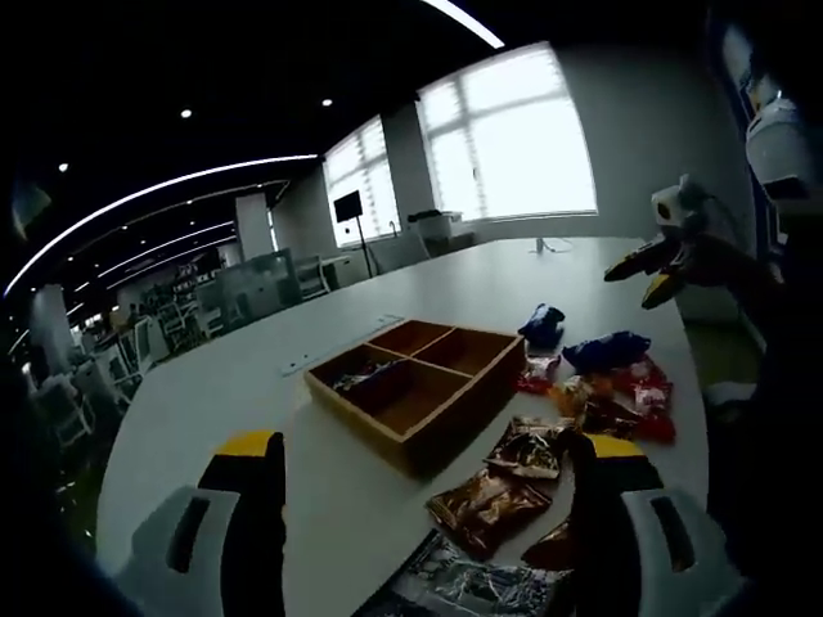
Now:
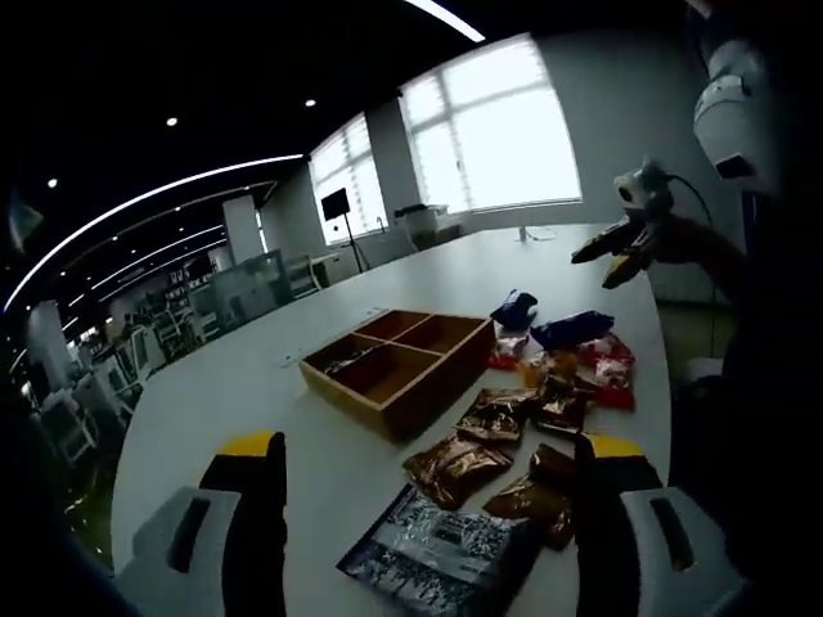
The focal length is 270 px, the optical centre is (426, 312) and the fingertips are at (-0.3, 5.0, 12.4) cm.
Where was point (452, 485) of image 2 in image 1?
[483, 530]
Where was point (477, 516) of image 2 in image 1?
[516, 568]
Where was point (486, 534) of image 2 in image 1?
[527, 589]
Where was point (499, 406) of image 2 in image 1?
[534, 438]
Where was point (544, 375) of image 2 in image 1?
[583, 403]
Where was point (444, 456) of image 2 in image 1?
[475, 497]
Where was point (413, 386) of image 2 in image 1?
[439, 413]
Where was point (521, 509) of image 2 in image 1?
[565, 559]
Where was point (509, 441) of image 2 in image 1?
[548, 479]
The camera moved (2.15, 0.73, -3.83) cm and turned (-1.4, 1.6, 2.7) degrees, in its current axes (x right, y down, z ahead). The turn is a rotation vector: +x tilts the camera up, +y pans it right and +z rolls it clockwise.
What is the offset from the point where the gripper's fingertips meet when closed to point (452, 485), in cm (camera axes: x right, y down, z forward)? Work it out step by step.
Match in image 1: (483, 530)
Lens distortion: too large to triangulate
Estimated depth ≈ 17.0 cm
Right of the camera ≈ 1.9 cm
Down from the camera ≈ 12.8 cm
Offset = (right, down, depth) − fingertips = (1.9, 12.8, 17.0) − (-0.3, 5.0, 12.4) = (2.2, 7.8, 4.6) cm
Would the fingertips close on that exact spot? no
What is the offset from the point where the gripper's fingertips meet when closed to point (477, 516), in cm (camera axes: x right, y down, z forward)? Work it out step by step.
Match in image 1: (516, 568)
Lens distortion: too large to triangulate
Estimated depth ≈ 13.6 cm
Right of the camera ≈ 3.4 cm
Down from the camera ≈ 13.2 cm
Offset = (right, down, depth) − fingertips = (3.4, 13.2, 13.6) − (-0.3, 5.0, 12.4) = (3.7, 8.2, 1.2) cm
Would the fingertips close on that exact spot? no
